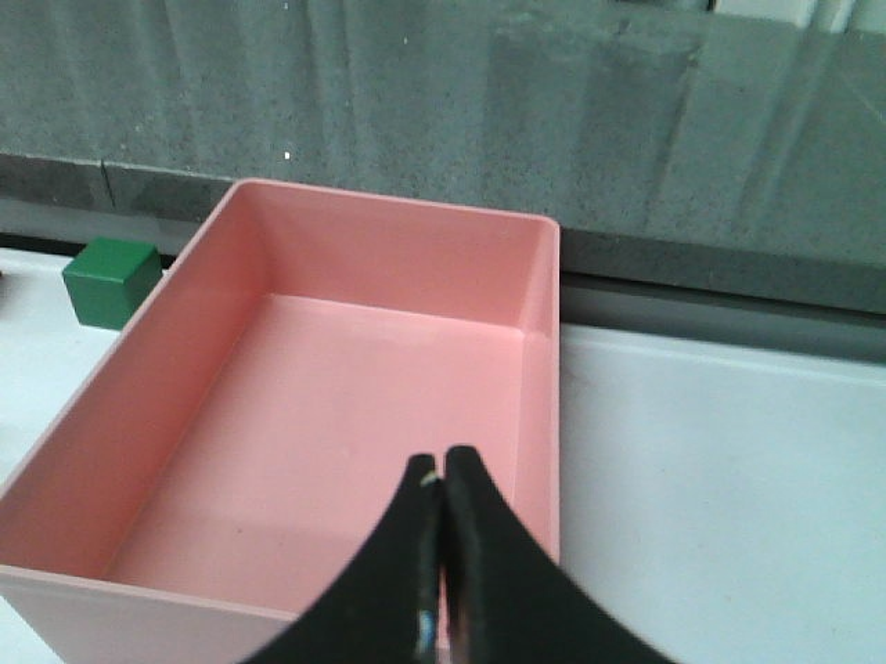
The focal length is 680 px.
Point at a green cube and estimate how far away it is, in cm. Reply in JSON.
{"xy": [112, 275], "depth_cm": 48.9}
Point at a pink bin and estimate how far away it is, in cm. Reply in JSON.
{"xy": [330, 335], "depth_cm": 51.9}
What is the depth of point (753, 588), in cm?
38.5
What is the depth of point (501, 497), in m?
0.10
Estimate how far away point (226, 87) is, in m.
0.65
